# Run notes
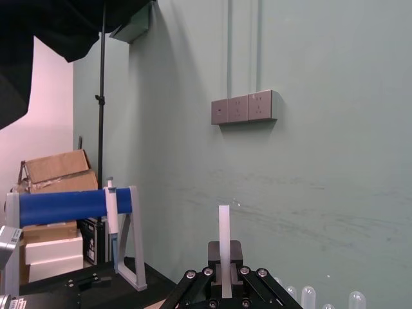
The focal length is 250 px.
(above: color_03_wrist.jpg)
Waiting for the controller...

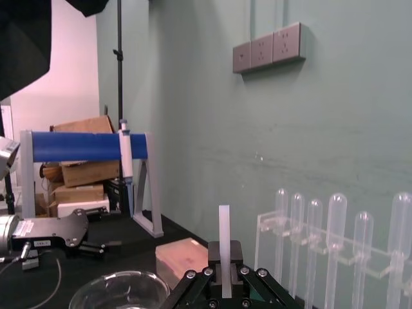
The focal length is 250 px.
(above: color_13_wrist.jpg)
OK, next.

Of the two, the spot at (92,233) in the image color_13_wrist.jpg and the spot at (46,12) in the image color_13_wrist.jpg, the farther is the spot at (46,12) in the image color_13_wrist.jpg.
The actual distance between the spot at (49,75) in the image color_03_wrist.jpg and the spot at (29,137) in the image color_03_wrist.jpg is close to 0.60 m.
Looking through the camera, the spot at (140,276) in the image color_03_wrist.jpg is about 0.69 m away.
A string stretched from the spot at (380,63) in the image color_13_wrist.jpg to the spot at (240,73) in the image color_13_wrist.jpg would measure 0.44 m.
